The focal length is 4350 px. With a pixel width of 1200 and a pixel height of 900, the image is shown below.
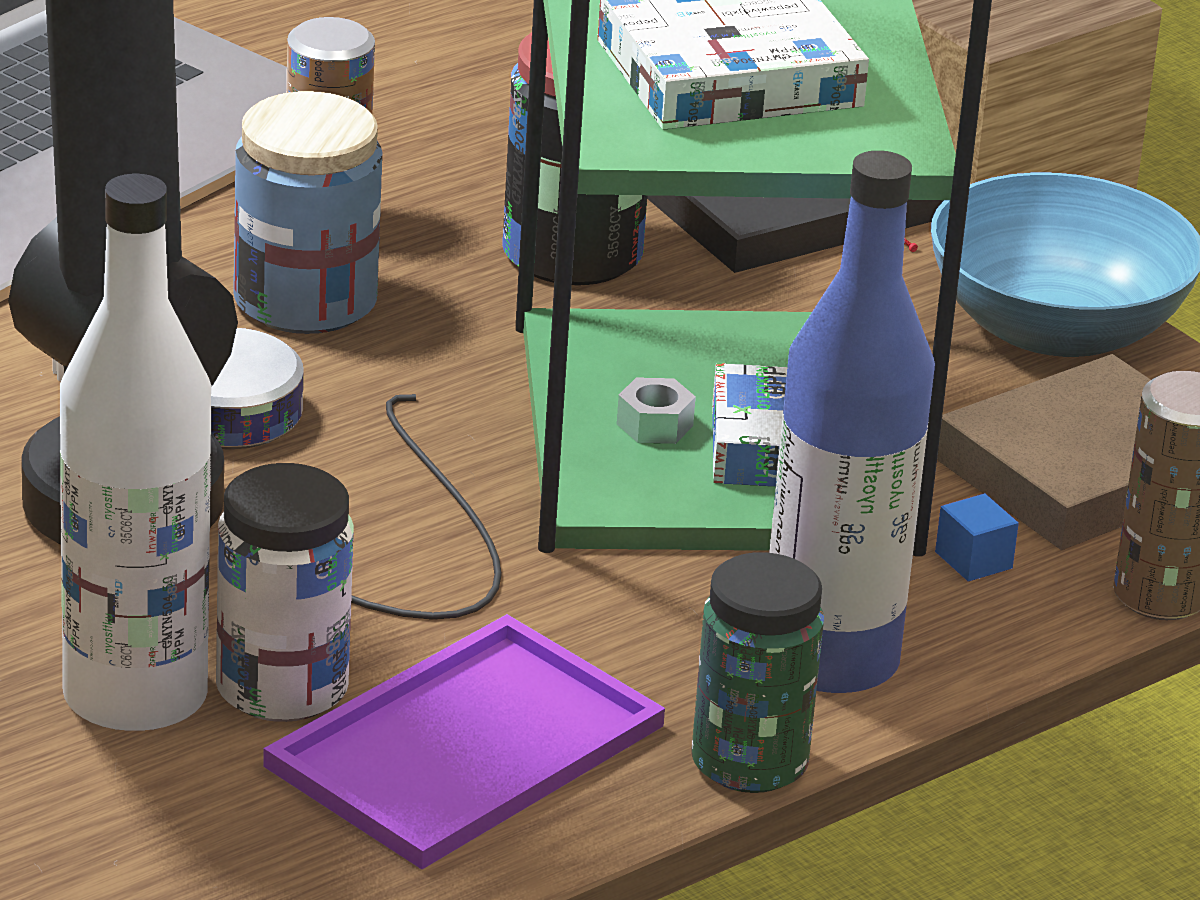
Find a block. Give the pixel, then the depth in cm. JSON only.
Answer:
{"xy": [976, 537], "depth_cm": 240.2}

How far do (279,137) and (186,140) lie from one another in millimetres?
234

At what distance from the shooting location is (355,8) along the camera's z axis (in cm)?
296.2

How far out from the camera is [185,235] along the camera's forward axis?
269.0cm

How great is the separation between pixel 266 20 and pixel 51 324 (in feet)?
2.10

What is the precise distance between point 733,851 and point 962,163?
1.263 ft

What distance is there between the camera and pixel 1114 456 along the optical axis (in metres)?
2.48

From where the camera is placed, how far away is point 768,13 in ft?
7.84

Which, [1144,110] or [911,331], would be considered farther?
[1144,110]

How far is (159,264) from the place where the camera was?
2.14 m

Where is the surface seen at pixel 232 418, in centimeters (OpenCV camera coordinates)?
(-20.9, -1.8, 247.2)

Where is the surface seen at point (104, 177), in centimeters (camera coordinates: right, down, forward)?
(-26.0, -14.3, 227.9)

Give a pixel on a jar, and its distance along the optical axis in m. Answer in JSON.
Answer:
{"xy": [758, 672], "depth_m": 2.194}

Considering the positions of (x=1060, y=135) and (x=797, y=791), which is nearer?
(x=797, y=791)

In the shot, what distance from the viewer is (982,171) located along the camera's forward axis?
13.432 feet

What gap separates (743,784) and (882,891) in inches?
50.77

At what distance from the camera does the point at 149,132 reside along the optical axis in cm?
227.3

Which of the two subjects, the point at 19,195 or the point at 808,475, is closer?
the point at 808,475

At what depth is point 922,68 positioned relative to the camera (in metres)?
2.41
